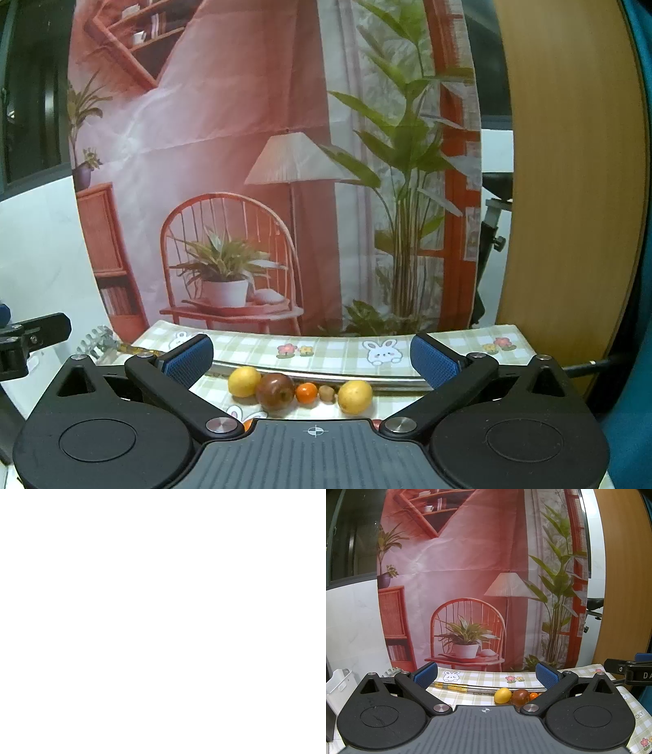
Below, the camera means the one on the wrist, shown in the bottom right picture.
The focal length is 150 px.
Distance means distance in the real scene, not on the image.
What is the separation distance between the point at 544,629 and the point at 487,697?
19.45 inches

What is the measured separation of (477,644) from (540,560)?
1.849 ft

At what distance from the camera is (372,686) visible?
0.249 feet

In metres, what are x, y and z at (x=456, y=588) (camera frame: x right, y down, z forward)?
(-0.148, -0.190, 0.731)

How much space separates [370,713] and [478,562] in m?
0.740

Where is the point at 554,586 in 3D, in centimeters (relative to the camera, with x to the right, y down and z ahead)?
(36.3, -21.0, 72.8)

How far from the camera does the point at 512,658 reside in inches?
33.50

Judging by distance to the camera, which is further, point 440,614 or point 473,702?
point 440,614

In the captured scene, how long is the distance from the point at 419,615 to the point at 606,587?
0.999 m

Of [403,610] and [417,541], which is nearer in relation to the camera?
[417,541]

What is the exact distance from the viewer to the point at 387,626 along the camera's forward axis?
30.72 inches

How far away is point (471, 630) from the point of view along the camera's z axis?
797 mm

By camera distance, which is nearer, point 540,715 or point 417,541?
point 540,715

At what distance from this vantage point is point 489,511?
0.610 meters

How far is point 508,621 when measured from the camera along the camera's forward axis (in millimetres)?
784

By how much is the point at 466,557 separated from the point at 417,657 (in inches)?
24.85

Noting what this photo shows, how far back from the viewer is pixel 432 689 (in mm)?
532

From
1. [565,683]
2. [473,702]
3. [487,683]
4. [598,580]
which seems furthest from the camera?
[598,580]

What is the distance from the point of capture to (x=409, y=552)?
671 millimetres

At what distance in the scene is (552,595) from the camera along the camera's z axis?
74.2cm

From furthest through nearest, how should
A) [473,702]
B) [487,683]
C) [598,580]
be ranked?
[598,580], [487,683], [473,702]

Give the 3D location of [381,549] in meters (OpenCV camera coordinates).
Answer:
(-0.619, -0.457, 0.659)

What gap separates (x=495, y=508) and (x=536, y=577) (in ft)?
1.412
